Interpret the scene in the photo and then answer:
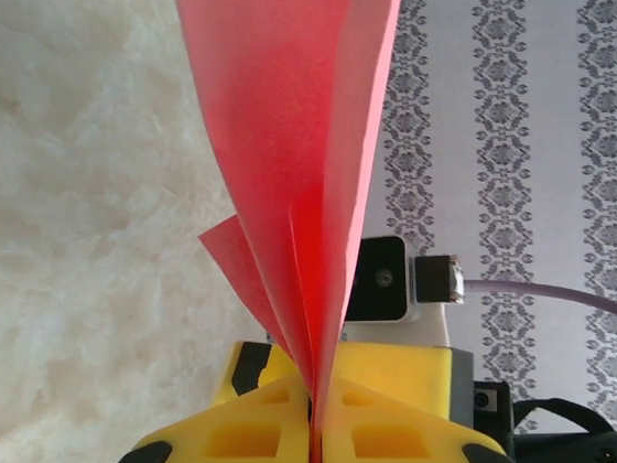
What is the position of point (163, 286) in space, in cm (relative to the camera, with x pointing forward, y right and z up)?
(40.4, -13.5, -5.1)

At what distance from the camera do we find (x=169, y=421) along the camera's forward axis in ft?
1.320

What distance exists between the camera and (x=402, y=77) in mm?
655

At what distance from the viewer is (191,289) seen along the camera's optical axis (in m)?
0.447

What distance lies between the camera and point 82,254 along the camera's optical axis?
0.313 meters

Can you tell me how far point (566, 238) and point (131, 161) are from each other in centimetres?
56.3

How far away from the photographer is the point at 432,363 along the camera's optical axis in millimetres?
121

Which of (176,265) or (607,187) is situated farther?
(607,187)

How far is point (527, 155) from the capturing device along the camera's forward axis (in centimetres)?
61.0

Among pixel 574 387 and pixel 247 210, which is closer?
pixel 247 210

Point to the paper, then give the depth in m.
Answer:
(300, 137), 0.083 m

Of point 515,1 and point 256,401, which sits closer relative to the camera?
point 256,401

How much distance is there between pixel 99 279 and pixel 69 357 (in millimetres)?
60

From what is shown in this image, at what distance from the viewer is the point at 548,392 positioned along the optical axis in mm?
603

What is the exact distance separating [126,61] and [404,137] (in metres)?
0.416

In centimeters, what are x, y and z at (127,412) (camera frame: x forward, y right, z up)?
(34.9, -14.8, -14.8)

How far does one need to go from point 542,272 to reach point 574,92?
25.3cm

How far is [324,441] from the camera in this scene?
0.211 feet
